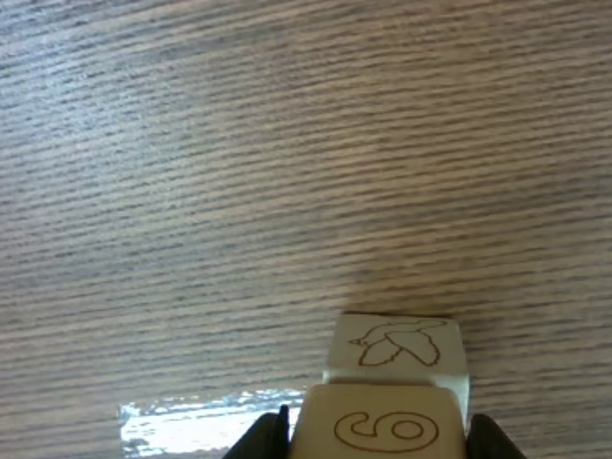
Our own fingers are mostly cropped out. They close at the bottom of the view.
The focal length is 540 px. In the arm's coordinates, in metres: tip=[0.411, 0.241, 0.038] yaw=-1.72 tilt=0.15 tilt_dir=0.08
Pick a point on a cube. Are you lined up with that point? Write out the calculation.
Cube: at (391, 350)
Going straight down, the gripper lands at: (376, 440)
Gap right in the image ≈ 0.002 m
Gap up in the image ≈ 0.001 m
Image right, in the arm's axes = (cos(yaw), sin(yaw)) = (cos(-1.72), sin(-1.72)) = (-0.149, -0.989)
Image up, in the arm's axes = (-sin(yaw), cos(yaw)) = (0.989, -0.149)
Move = gap right × image right + gap up × image up = 0.002 × (-0.149, -0.989) + 0.001 × (0.989, -0.149) = (0.001, -0.002) m
Target = tip + move = (0.411, 0.241) + (0.001, -0.002) = (0.412, 0.239) m
Length of the move = √(0.001² + (-0.002)²) = 0.002 m
Lined up (within 0.02 m)? 0.002 < 0.02, so yes
